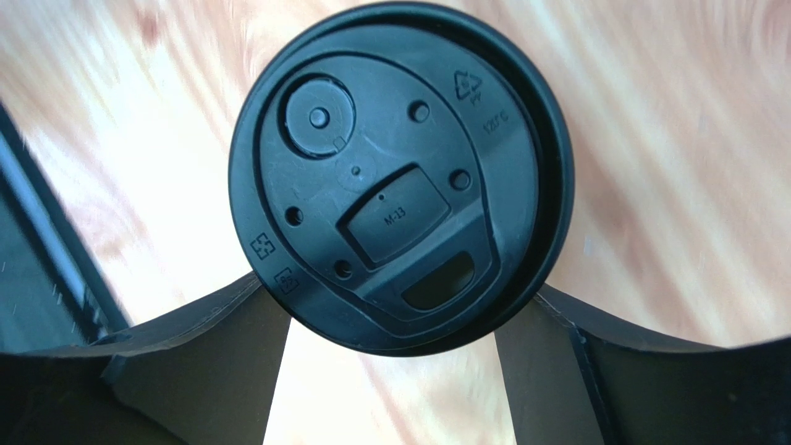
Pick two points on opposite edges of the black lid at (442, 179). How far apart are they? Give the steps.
Physical span ≈ 8.2 cm
Opposite edges: (229, 179), (572, 179)
Apparent span = 572 − 229 = 343 px
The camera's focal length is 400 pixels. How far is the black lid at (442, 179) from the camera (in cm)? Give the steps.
Distance = focal length × physical span / apparent span = 400 × 8.2 / 343 = 9.6 cm
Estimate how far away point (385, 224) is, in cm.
9.4
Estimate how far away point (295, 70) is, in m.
0.092
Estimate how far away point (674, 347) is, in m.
0.065
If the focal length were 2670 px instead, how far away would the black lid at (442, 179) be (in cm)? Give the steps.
Distance = focal length × physical span / apparent span = 2670 × 8.2 / 343 = 63.8 cm
